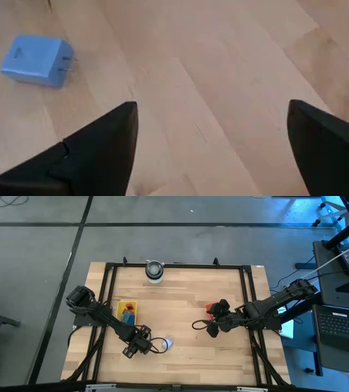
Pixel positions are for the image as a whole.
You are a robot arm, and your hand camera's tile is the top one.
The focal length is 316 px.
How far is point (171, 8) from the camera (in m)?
0.350
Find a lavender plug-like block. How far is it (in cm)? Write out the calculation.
Position in the image: (37, 58)
Opposite edges: (7, 53), (69, 65)
Size in pixels = sqrt((69 - 7)^2 + (65 - 53)^2) = 63 px
True size: about 6.2 cm
Distance = focal length * true size / size in pixels = 316 * 6.2 / 63 = 31.1 cm
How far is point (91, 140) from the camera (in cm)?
7.5
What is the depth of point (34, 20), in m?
0.367
